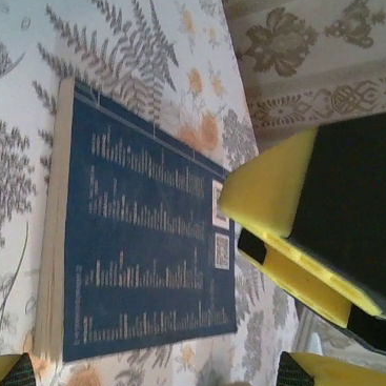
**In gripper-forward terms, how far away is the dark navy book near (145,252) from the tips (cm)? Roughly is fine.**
It's 13 centimetres.

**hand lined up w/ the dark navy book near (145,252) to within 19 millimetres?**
No

